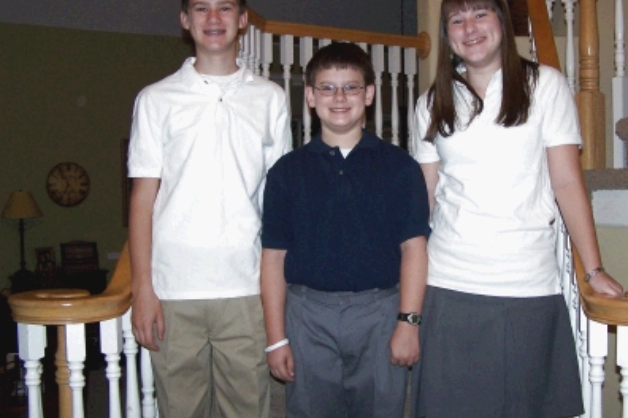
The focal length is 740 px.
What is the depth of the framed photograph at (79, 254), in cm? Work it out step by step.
Endpoints: (60, 256), (98, 256)
Actual span ≈ 34.1 cm
Span in the image = 98 − 60 = 38 px
Depth = focal length × actual span ÷ span in the image = 740 × 34.1 ÷ 38 = 664.1 cm
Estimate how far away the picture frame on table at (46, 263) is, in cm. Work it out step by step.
Endpoints: (45, 246), (45, 276)
Actual span ≈ 25.7 cm
Span in the image = 276 − 246 = 30 px
Depth = focal length × actual span ÷ span in the image = 740 × 25.7 ÷ 30 = 633.9 cm
